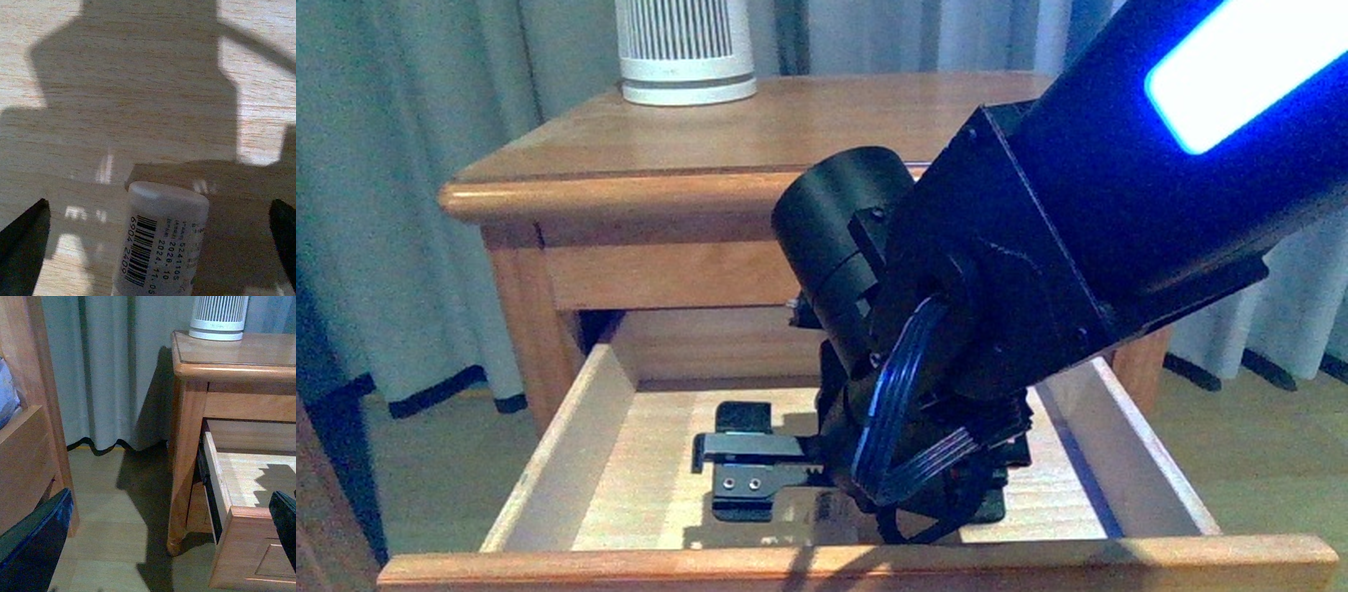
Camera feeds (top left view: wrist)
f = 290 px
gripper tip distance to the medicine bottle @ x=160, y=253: 0.014 m.
